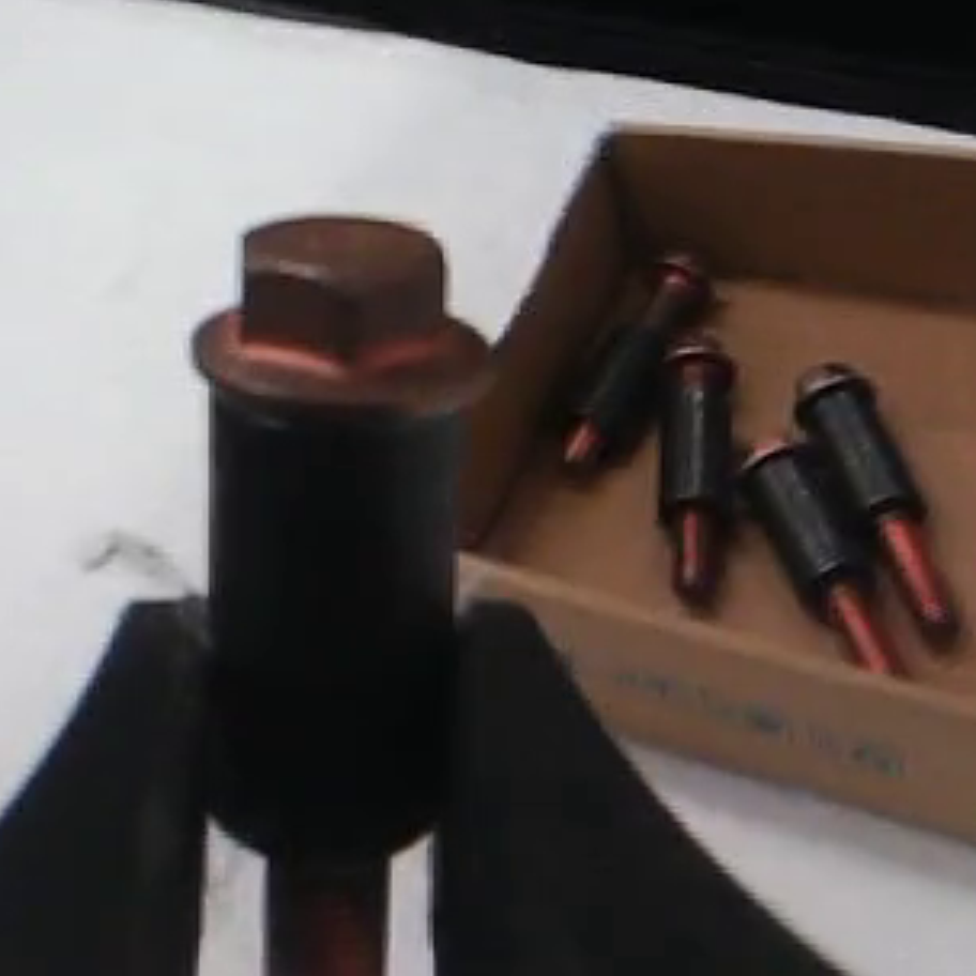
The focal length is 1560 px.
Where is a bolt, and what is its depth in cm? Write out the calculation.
Location: (836, 399)
Edges: (817, 367), (955, 642)
Size in the image = √((955 - 817)² + (642 - 367)²) = 308 px
True size ≈ 7.4 cm
Distance = focal length × true size / size in the image = 1560 × 7.4 / 308 = 37.5 cm
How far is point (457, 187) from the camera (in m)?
0.498
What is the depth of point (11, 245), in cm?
54.5
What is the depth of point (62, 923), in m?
0.077
